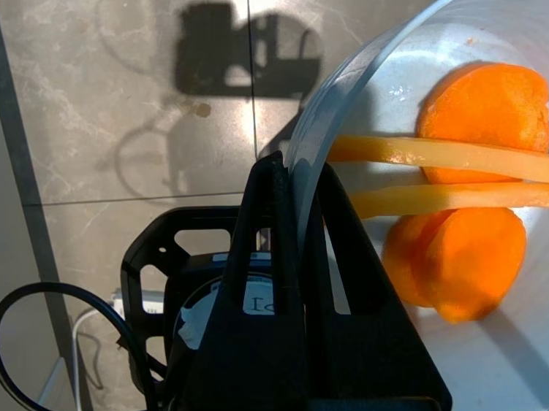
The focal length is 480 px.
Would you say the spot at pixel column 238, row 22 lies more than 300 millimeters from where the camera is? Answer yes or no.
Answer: yes
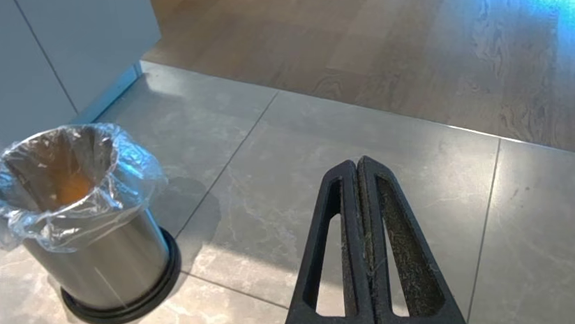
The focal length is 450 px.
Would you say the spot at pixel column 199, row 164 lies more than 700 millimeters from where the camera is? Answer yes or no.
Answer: yes
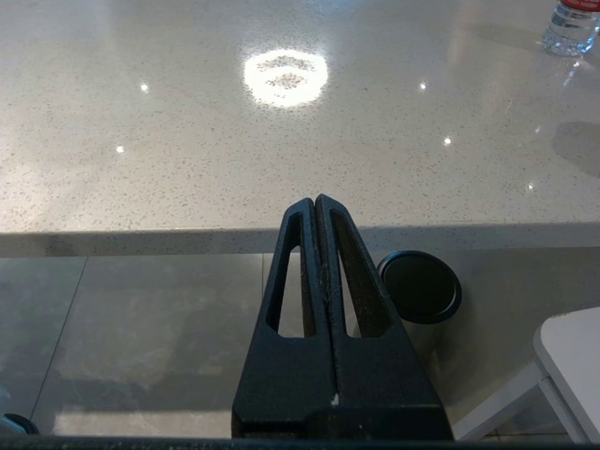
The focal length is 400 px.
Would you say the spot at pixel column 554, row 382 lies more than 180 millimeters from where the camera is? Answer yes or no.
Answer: yes
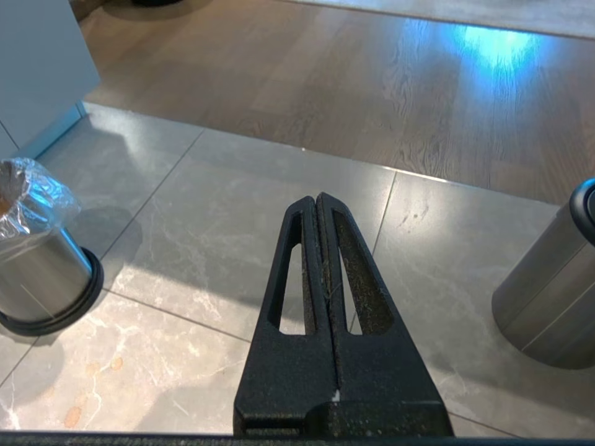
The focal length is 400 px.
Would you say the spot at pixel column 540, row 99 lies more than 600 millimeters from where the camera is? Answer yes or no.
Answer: yes
